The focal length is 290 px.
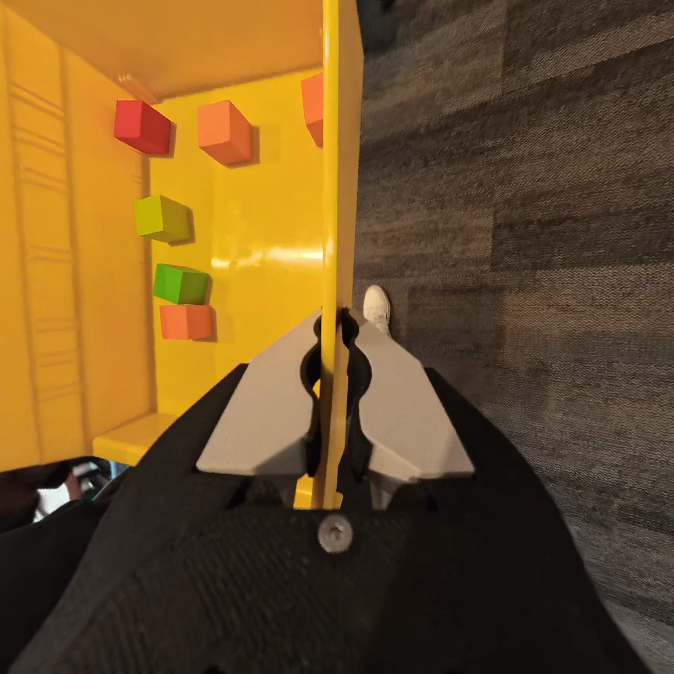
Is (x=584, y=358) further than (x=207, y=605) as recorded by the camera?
Yes

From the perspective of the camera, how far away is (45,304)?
193 mm

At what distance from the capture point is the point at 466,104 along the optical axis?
881mm

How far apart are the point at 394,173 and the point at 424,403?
44.68 inches

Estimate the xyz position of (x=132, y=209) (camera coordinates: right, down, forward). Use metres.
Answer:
(-0.163, -0.103, 0.230)

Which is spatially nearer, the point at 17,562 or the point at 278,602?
the point at 278,602

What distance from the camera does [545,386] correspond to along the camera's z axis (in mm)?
864

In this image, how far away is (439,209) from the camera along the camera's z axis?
3.147ft

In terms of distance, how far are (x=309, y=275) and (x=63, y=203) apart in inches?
6.77

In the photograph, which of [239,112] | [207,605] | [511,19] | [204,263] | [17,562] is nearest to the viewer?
[207,605]

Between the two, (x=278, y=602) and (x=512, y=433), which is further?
(x=512, y=433)

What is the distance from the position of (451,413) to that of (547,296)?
96.8cm

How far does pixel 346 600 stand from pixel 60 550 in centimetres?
39.3

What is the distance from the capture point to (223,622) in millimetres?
41

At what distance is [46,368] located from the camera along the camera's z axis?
198 millimetres

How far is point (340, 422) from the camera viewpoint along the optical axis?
0.149 metres

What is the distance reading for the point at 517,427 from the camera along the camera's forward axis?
0.914 metres

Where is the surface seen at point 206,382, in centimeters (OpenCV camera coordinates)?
(-11.2, 3.9, 24.8)

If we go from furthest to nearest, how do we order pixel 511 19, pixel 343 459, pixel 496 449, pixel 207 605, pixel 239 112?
pixel 511 19 → pixel 343 459 → pixel 239 112 → pixel 496 449 → pixel 207 605

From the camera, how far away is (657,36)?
66.4 cm

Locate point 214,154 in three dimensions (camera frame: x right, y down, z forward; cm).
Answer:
(-8.8, -13.1, 20.5)

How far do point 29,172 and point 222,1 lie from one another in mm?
154

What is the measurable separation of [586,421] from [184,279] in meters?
1.069
